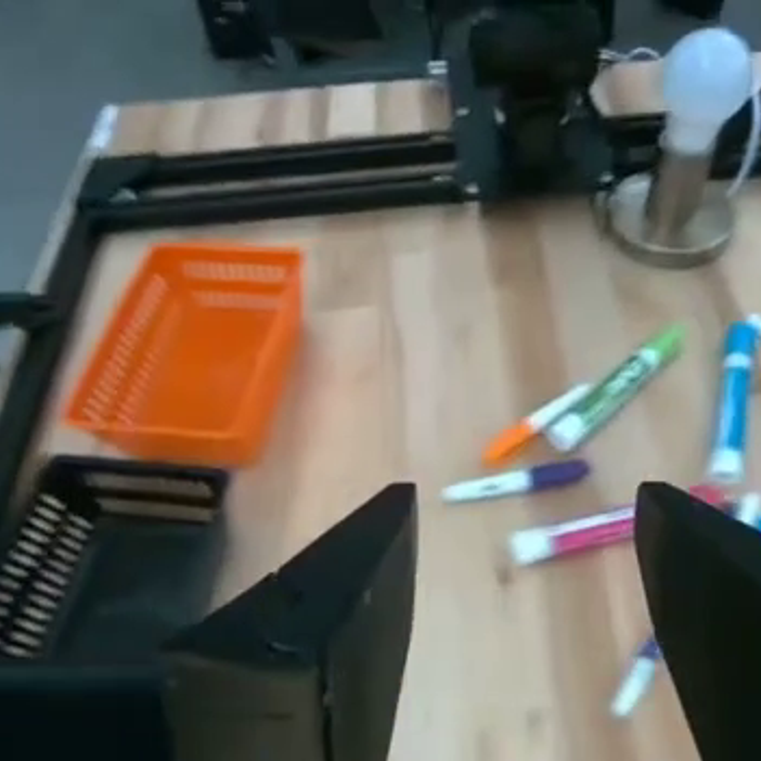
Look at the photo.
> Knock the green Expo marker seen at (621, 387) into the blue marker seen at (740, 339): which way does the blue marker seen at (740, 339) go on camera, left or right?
right
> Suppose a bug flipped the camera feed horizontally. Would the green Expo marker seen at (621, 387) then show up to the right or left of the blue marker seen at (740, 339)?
right
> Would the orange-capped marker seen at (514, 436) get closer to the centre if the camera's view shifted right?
yes
